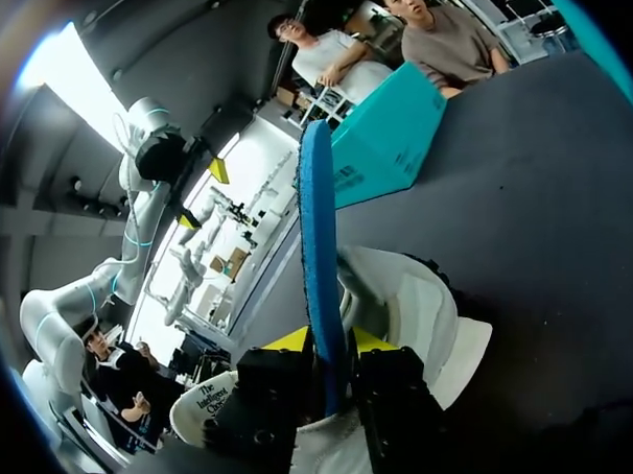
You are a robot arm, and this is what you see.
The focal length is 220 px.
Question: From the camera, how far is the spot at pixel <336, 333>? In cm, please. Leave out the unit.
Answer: 8.7

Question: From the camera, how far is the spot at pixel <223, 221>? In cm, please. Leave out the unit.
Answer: 222.3

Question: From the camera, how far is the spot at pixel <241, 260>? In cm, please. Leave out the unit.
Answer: 441.4

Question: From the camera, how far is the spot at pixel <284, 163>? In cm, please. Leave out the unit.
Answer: 409.3

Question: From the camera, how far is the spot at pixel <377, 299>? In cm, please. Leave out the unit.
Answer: 11.0

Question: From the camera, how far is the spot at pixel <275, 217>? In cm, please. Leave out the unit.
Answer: 199.2

